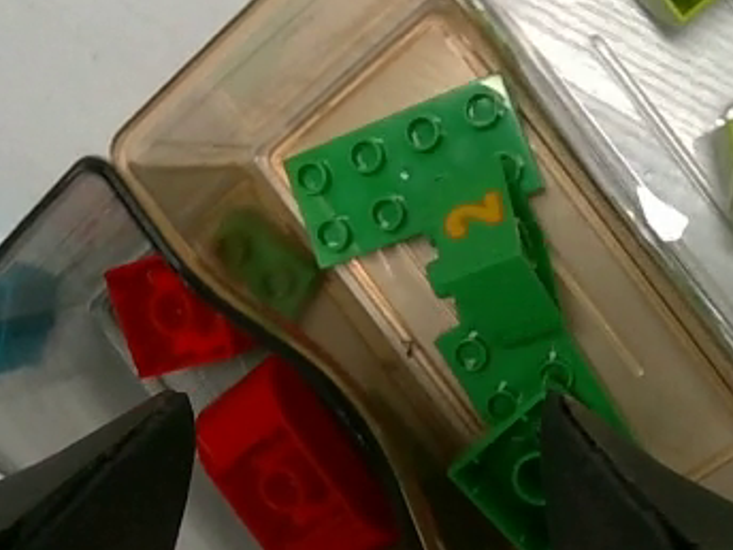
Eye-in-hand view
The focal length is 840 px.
Estimate how far from the lens the point at (118, 393) is. Along the camera's viewing axis, the point at (118, 393) is 25.4 cm out.
Estimate how far from the lens the point at (209, 231) is. The estimated depth of the point at (209, 231) from the camera is 19.4 cm.
I want to know how far the point at (676, 286) is from the camera. The z-distance from the camera to the point at (676, 286) is 16.9 cm.
What depth does the camera see the point at (670, 410) at? Looking through the camera, the point at (670, 410) is about 22.0 cm away.
